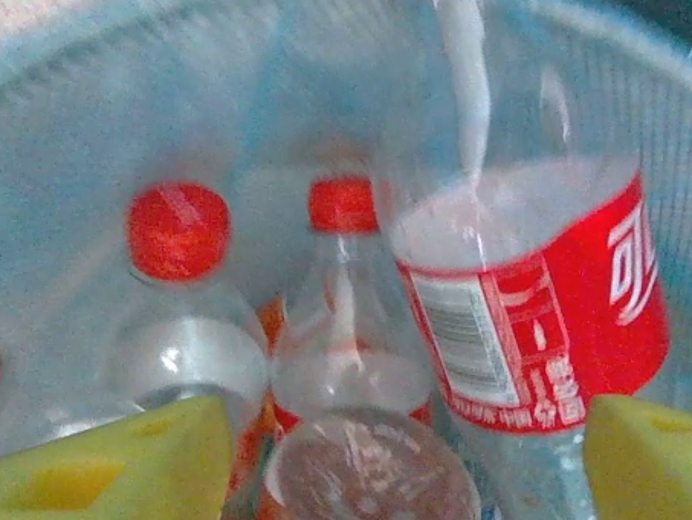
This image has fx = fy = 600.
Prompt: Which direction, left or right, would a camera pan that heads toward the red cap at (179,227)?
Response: Left

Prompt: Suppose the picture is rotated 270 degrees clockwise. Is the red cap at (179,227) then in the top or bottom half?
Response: Bottom

